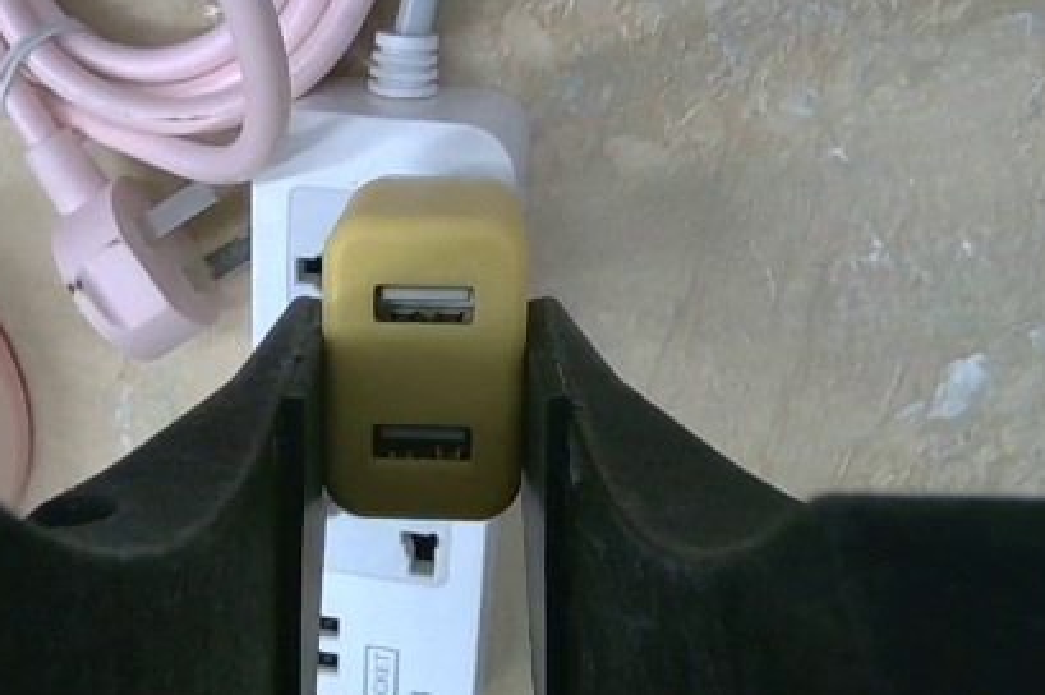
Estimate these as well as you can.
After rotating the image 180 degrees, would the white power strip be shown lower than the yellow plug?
no

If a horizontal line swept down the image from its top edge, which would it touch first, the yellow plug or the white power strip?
the yellow plug

